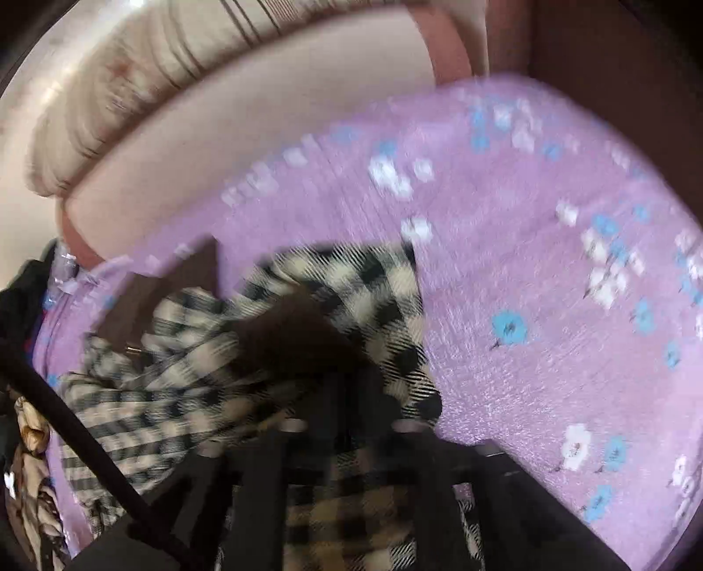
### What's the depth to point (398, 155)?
Measured from the camera, point (398, 155) is 23.1 centimetres away.

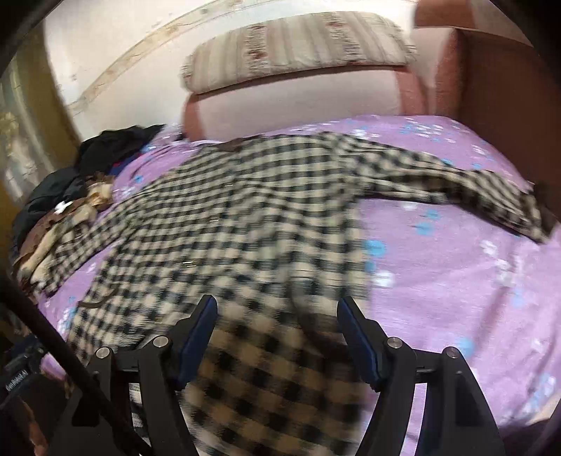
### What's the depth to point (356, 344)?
Measured from the camera, point (356, 344) is 8.3 centimetres away.

